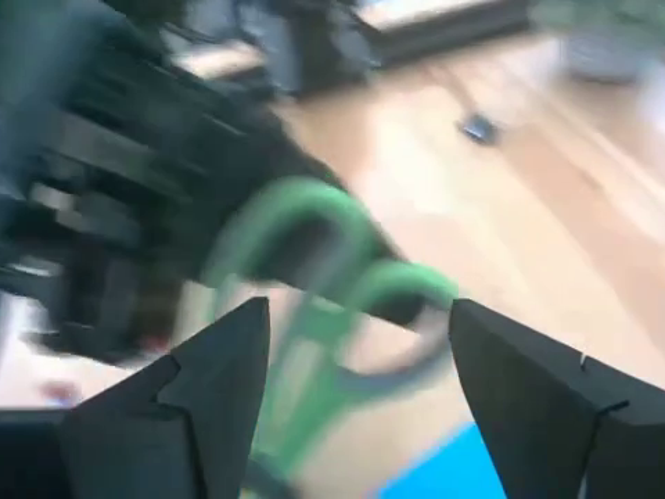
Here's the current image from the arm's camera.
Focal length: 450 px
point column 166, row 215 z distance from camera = 5.3 inches
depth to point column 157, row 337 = 6.6 inches
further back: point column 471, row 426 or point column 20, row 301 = point column 20, row 301
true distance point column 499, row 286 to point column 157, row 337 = 9.8 inches
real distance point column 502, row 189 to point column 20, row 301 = 17.4 inches
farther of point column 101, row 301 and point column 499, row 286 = point column 499, row 286
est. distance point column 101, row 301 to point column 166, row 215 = 1.8 inches
